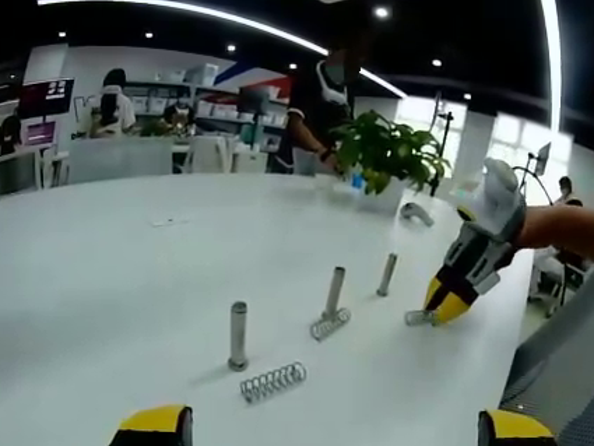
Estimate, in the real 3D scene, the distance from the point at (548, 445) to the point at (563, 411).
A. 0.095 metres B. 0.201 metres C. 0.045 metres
B

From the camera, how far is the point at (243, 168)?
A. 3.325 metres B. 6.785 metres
A

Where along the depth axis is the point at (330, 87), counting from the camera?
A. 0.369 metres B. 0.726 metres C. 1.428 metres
C

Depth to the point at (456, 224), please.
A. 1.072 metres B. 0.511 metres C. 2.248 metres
A

